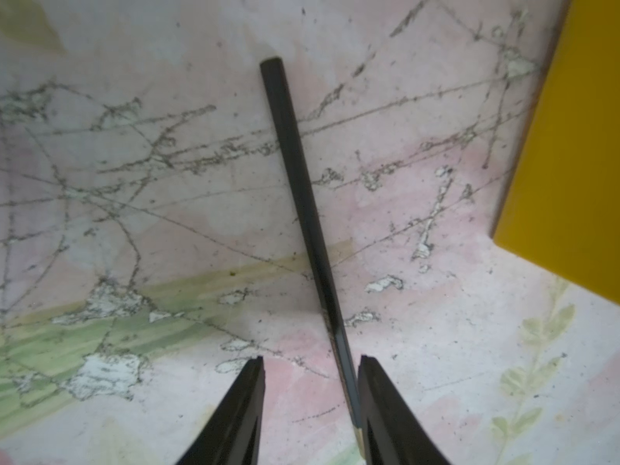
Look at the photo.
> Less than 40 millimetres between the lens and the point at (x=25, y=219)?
no
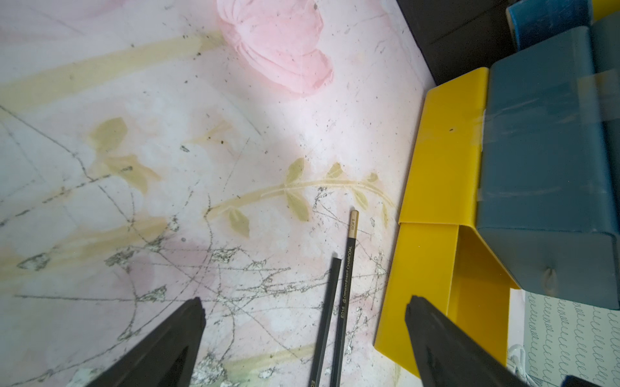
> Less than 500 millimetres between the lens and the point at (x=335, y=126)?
yes
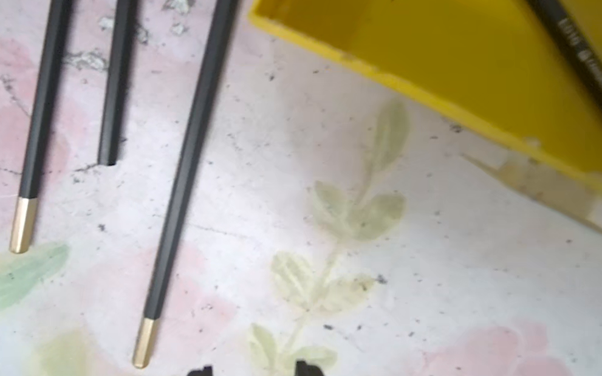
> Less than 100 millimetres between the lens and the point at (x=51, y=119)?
no
